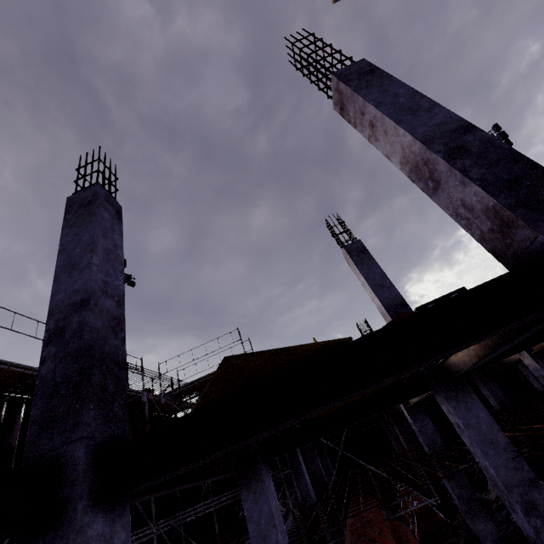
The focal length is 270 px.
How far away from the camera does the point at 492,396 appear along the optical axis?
13750mm

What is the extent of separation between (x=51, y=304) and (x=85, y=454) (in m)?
1.95

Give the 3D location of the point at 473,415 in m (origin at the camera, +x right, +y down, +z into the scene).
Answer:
(4.25, 3.03, 5.75)

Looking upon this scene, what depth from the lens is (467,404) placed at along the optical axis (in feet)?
19.2

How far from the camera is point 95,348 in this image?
10.0 feet

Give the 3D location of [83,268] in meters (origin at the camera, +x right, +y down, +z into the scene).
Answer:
(-2.52, -0.05, 3.64)

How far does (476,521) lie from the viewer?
27.4 ft

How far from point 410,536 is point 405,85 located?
12301 mm

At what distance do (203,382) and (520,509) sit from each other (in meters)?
10.0

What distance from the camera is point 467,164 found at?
2902 millimetres

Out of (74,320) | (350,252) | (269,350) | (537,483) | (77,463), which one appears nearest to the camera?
(269,350)

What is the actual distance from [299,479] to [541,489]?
24.1 ft

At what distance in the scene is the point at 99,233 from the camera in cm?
408

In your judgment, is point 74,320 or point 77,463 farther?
point 74,320

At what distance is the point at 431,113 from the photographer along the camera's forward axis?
3.46 meters

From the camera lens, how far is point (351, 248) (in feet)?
28.2

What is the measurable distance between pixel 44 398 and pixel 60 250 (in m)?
2.16

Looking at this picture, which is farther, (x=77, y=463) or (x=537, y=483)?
(x=537, y=483)

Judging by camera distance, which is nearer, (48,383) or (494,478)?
(48,383)

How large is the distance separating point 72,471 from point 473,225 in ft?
15.0

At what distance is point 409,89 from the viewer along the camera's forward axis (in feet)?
12.5

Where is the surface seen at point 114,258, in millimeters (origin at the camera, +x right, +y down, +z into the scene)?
(-2423, -202, 4180)

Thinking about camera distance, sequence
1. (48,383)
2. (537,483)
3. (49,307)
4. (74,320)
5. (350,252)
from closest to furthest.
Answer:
(48,383) < (74,320) < (49,307) < (537,483) < (350,252)
